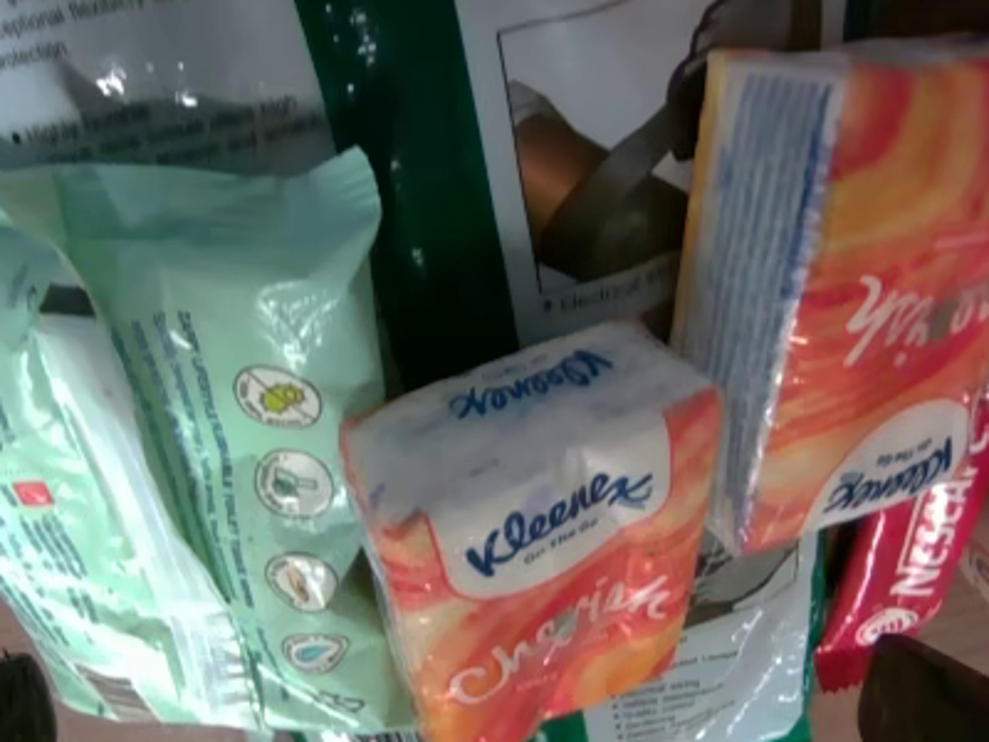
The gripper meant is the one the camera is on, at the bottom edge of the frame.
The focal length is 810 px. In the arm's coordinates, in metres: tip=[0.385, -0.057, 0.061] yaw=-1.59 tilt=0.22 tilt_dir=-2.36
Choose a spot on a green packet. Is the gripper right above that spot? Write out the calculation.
Green packet: at (119, 436)
Where the gripper would land: (417, 599)
Error right in the picture ≈ -0.040 m
Error up in the picture ≈ 0.016 m
Picture right, in the arm's axes = (cos(yaw), sin(yaw)) = (cos(-1.59), sin(-1.59)) = (-0.019, -1.000)
Picture up, in the arm's axes = (-sin(yaw), cos(yaw)) = (1.000, -0.019)
Move = error right × picture right + error up × picture up = -0.040 × (-0.019, -1.000) + 0.016 × (1.000, -0.019) = (0.017, 0.040) m
Target = tip + move = (0.385, -0.057) + (0.017, 0.040) = (0.402, -0.017) m
Distance to move = √(0.017² + 0.040²) = 0.043 m
Lined up (within 0.02 m)? 0.043 ≥ 0.02, so no
